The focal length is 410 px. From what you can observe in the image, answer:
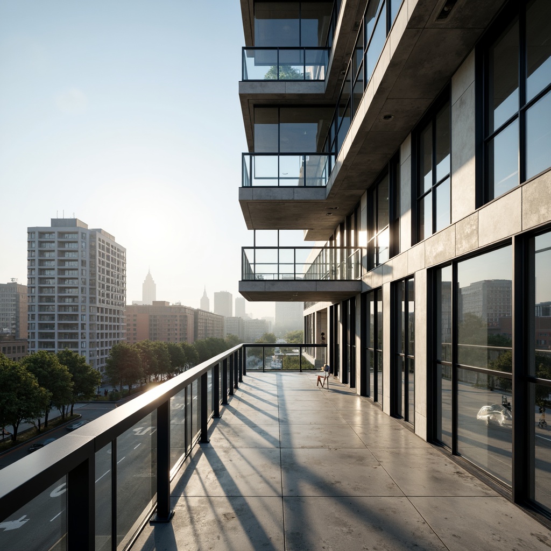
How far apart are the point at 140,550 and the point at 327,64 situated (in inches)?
581

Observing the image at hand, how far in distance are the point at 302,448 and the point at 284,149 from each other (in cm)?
1102

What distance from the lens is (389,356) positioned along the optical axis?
10.6 m

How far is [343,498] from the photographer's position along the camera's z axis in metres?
5.38

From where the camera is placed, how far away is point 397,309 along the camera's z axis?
414 inches

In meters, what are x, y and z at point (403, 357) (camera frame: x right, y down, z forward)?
(3.10, 1.97, 9.87)

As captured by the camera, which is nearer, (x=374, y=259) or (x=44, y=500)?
(x=44, y=500)

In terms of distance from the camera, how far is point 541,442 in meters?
4.95

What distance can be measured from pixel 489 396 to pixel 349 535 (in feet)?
10.1

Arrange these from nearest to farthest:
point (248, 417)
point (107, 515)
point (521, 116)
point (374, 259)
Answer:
point (107, 515) < point (521, 116) < point (248, 417) < point (374, 259)

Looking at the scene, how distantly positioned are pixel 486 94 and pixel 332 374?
15.9 meters

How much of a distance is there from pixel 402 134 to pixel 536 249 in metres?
5.35

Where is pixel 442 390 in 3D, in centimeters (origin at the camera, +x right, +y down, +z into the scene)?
(319, 221, 780)

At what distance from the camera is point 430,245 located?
26.6 ft

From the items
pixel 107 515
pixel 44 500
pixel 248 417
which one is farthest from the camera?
pixel 248 417

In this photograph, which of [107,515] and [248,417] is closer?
[107,515]

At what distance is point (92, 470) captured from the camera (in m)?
2.66

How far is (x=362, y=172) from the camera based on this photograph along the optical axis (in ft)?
39.5

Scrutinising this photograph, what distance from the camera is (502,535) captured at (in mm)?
4465

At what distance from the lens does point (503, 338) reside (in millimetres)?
5762

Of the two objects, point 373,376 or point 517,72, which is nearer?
point 517,72

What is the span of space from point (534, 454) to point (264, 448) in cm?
436

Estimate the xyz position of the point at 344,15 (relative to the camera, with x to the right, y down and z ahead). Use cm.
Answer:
(199, -754, 1183)
